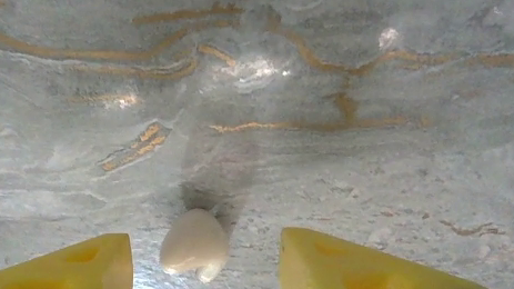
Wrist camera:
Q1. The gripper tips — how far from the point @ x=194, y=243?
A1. 2 centimeters

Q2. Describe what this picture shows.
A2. A small, pale beige object sits on a grey stone-like surface with golden-brown veins, between two yellow gripper fingers.

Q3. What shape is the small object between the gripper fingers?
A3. Rounded, with a small stub

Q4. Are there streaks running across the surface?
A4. Yes, there are streaks running across it.

